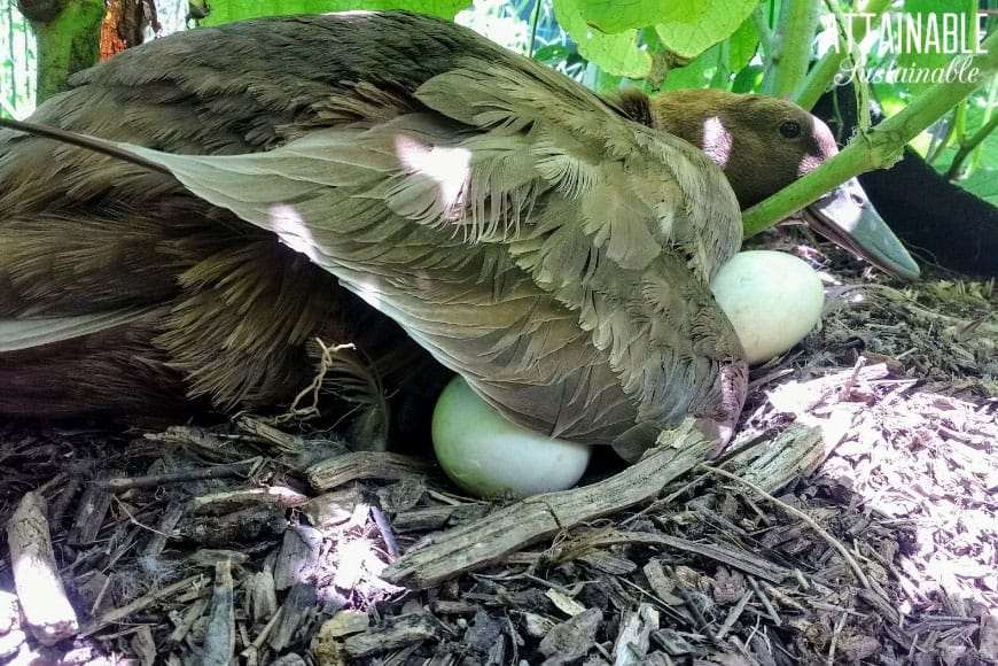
At what distance from the camera does the wood shard at 551,513 appear? (Unit: centimetres) Reply in plain English.
Around 43.5 centimeters.
In this picture, how far from the camera is the twig at 801,517? (Unit: centimetres) Reply in plain English.
It's about 46.1 centimeters away.
Which sits further from the lens, point 374,186 or point 996,389? Reply in plain English.
That's point 996,389.
How much distance separates the camera from the white duck egg at 499,449? (Unit: centimetres) Reply in plain English.
The depth is 46.0 centimeters.
Depth of point 185,230 from the viewer? (Unit: centimetres) Reply in plain English.
I'd estimate 44.8 centimeters.
How far apart are the twig at 801,517 and the wood shard at 551,513 in real space, point to point? (Unit: centimetres) Reply in plain English.
I get 10.0 centimeters.
Point 146,385 — depth? (Unit: centimetres) Reply in plain English.
Around 46.7 centimeters.
